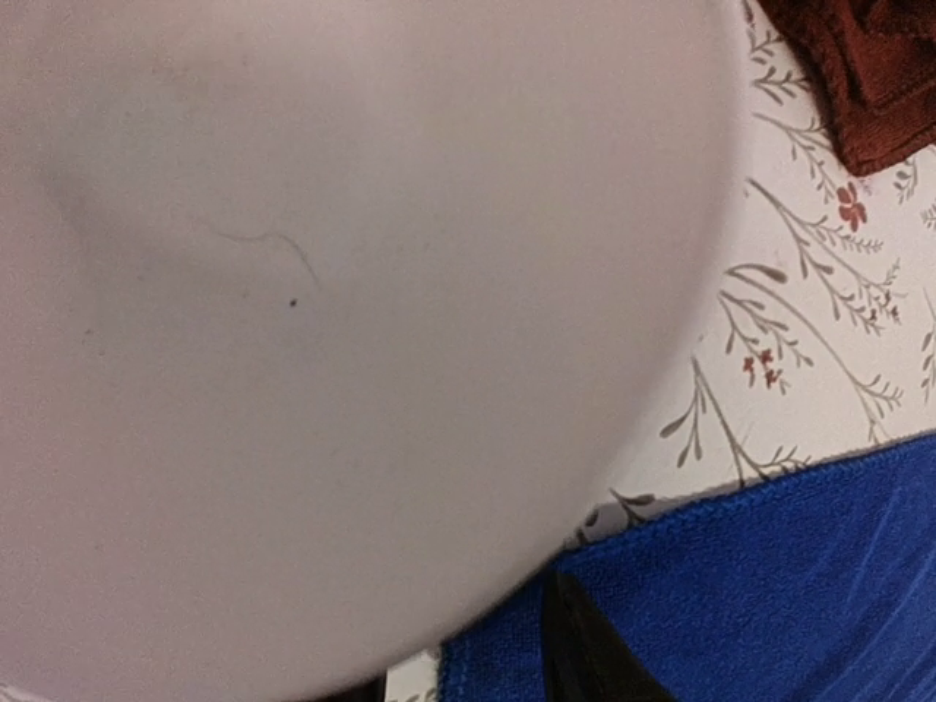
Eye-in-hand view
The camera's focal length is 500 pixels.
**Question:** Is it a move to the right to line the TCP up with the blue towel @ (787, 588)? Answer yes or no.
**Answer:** Yes

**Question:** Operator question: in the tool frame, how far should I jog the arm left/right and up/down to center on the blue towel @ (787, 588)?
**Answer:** Right 3.8 in / down 1.1 in

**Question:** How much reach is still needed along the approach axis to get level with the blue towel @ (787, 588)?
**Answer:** 0.4 in

